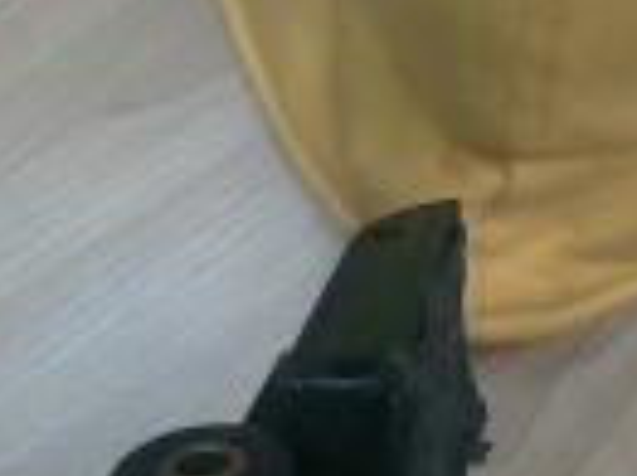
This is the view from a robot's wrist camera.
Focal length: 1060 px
How far is the surface at (230, 109) from me, looking through this camera? Measure in mm. Use a full sentence. As far as I can tell, the surface at (230, 109) is 237 millimetres from the camera.
Compute the depth of the surface at (172, 284) in camera coordinates. Measure in mm. Use a full sentence. Relative to the camera, the surface at (172, 284) sits at a depth of 229 millimetres.
Of the surface at (386, 444) and the surface at (269, 337), which one is farther from the camera? Use a full sentence. Checking the surface at (269, 337) against the surface at (386, 444), the farther from the camera turns out to be the surface at (269, 337).
Depth reading at the surface at (41, 172)? Measure in mm. Use a full sentence. In this image, the depth of the surface at (41, 172) is roughly 242 millimetres.
How far does the camera sit from the surface at (527, 133)? Measure in mm. Use a full sentence. The distance between the camera and the surface at (527, 133) comes out to 166 millimetres.
Is the surface at (634, 259) less than 400 millimetres away from where the picture was taken? Answer yes or no. Yes
